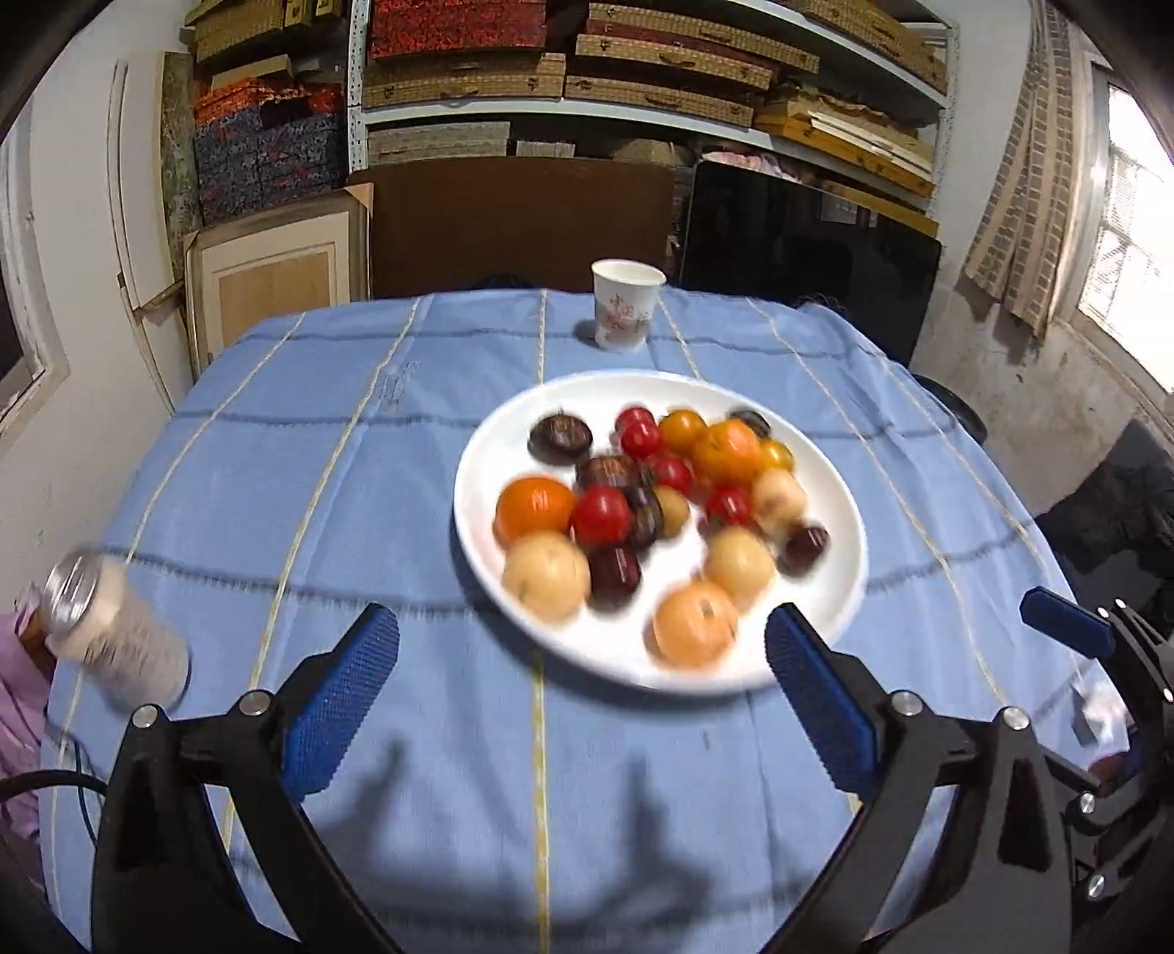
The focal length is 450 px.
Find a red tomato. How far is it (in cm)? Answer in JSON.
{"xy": [601, 518], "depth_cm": 22.3}
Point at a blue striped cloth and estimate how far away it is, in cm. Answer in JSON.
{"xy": [511, 803], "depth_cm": 16.3}
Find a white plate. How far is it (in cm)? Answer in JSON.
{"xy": [837, 577], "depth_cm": 23.6}
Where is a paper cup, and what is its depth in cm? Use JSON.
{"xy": [625, 286], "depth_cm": 39.7}
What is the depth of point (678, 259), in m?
1.163
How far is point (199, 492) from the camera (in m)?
0.261
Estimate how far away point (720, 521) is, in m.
0.263
